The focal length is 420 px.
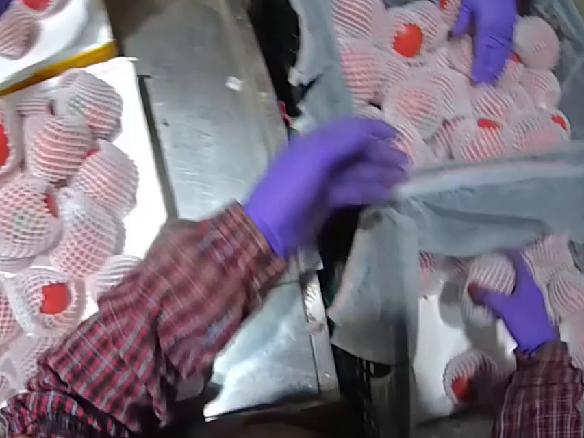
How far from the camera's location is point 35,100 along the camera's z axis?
0.455 metres

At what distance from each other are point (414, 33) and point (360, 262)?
0.347 meters

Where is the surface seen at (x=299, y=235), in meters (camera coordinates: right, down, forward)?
(0.005, 0.011, 0.298)

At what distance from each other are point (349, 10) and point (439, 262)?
1.341 feet

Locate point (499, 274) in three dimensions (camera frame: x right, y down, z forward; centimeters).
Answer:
(25.4, 6.3, 45.9)

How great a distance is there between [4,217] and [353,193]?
1.140ft

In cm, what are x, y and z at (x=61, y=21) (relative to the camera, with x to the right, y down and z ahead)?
(-35.2, -32.7, 54.8)

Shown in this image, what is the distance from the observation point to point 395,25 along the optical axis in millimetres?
541

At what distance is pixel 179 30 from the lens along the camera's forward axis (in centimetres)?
61.4

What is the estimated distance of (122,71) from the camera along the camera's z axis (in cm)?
50.6

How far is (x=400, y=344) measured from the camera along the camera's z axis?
38.5cm

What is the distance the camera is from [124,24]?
1.976 feet

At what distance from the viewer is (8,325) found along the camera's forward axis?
1.295 feet

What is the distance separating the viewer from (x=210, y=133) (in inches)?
22.28

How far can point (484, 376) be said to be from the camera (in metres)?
0.584
